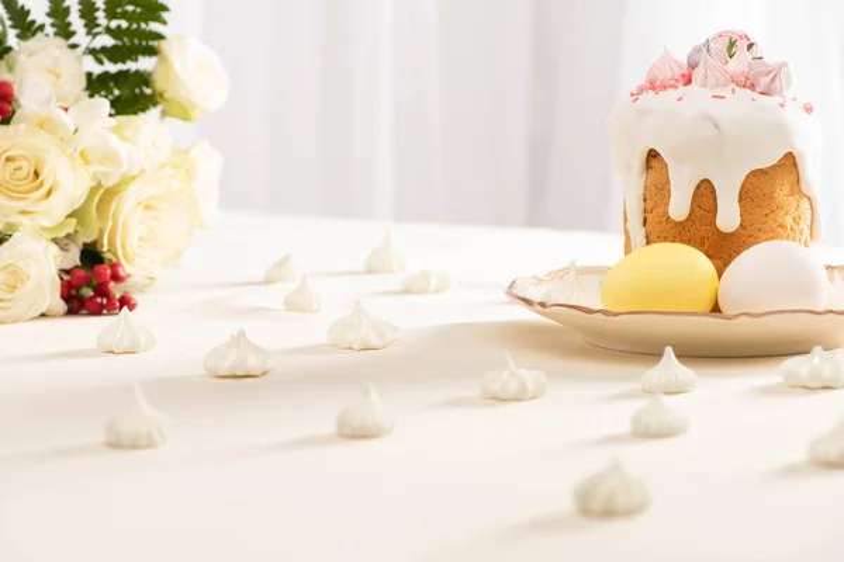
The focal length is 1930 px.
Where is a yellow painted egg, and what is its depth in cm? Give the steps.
Pixel: (661, 280)
Edge pixels: (601, 285), (716, 276)
Span in pixels = sqrt((716 - 601)^2 + (285 - 276)^2) = 115 px
True span ≈ 5.6 cm
Distance from the camera = focal length * true span / span in pixels = 1930 * 5.6 / 115 = 94.0 cm
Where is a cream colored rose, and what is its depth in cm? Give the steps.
Pixel: (146, 221)
Edge pixels: (123, 263), (175, 173)
Span in pixels = sqrt((175 - 123)^2 + (263 - 173)^2) = 104 px
True span ≈ 6.0 cm
Distance from the camera = focal length * true span / span in pixels = 1930 * 6.0 / 104 = 111.3 cm
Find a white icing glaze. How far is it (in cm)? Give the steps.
Pixel: (709, 148)
Edge pixels: (614, 153), (815, 141)
Span in pixels = sqrt((815 - 614)^2 + (153 - 141)^2) = 201 px
True span ≈ 10.2 cm
Distance from the camera = focal length * true span / span in pixels = 1930 * 10.2 / 201 = 97.9 cm
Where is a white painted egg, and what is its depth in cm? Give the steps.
Pixel: (774, 280)
Edge pixels: (718, 288), (826, 274)
Span in pixels = sqrt((826 - 718)^2 + (288 - 274)^2) = 109 px
True span ≈ 5.2 cm
Distance from the camera = focal length * true span / span in pixels = 1930 * 5.2 / 109 = 92.1 cm
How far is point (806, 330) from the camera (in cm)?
89.1
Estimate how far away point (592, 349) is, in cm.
94.0
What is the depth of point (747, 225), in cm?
99.3
